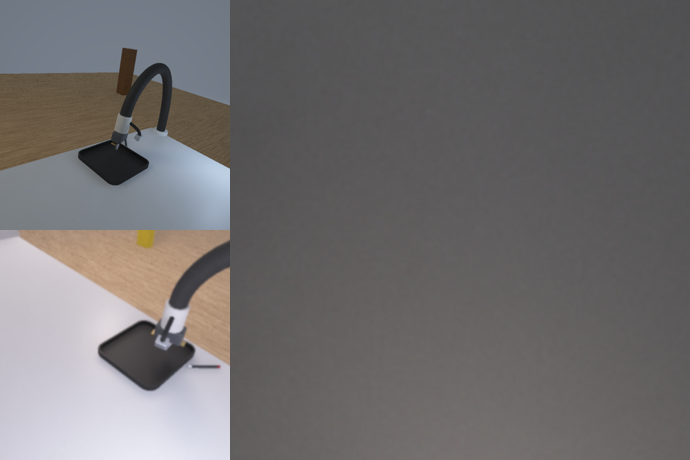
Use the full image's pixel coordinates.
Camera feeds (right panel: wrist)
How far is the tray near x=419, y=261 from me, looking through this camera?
12 centimeters.
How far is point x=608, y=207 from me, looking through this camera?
13 centimeters.
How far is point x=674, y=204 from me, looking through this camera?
13 centimeters.
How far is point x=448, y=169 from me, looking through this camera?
12 centimeters.
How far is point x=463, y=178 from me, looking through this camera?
12 centimeters.
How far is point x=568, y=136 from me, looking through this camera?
12 centimeters.
